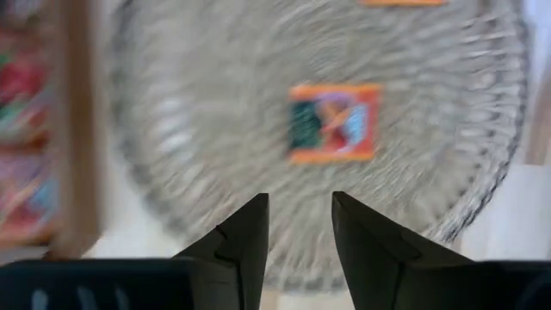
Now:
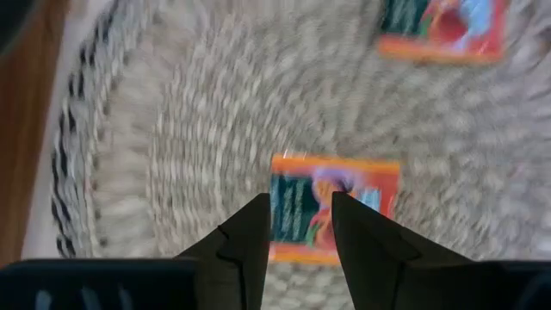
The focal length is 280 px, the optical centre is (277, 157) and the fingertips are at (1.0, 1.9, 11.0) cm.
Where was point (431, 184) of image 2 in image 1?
[400, 97]
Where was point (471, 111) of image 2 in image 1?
[424, 42]
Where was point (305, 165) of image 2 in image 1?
[312, 92]
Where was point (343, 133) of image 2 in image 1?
[337, 64]
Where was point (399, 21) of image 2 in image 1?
out of view
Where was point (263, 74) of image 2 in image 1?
[271, 26]
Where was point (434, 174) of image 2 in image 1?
[401, 90]
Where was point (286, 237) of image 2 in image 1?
[302, 146]
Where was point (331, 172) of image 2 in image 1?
[331, 96]
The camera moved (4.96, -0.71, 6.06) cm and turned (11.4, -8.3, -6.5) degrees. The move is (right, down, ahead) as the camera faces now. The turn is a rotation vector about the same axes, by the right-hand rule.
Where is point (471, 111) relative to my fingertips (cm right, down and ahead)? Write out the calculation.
In image 1: (424, 42)
Lens distortion: small
With the camera's turn undone = (424, 42) rotated by (-11.4, 8.3, 6.5) degrees = (480, 115)
Parallax in x = 480 - 471 = 9 px, too small to triangulate
Depth by eye ~ 17.2 cm
Right of the camera ~ 12.1 cm
Down from the camera ~ -2.9 cm
Offset = (right, down, depth) - fingertips = (12.1, -2.9, 17.2) - (1.0, 1.9, 11.0) = (11.1, -4.8, 6.2) cm
Between the fingers? no
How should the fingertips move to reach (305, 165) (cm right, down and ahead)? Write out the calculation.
In image 1: (312, 92)
Lens distortion: small
With the camera's turn undone = (312, 92) rotated by (-11.4, 8.3, 6.5) degrees = (357, 154)
Parallax in x = 357 - 305 = 52 px
Pixels from centre = 357 - 277 = 80 px
Depth = (focal length * move right - pixels from centre * move ahead) / parallax = (280 * 4.96 - 80 * 6.06) / 52 = (1388.8 - 484.8) / 52 = 904 / 52 = 17.4 cm
Right of the camera = (x - centre x) * depth / focal length = (305 - 277) * 17.4 / 280 = 1.7 cm
Down from the camera = (y - centre y) * depth / focal length = (165 - 157) * 17.4 / 280 = 0.5 cm
Offset = (right, down, depth) - fingertips = (1.7, 0.5, 17.4) - (1.0, 1.9, 11.0) = (0.7, -1.4, 6.4) cm
Between the fingers? no
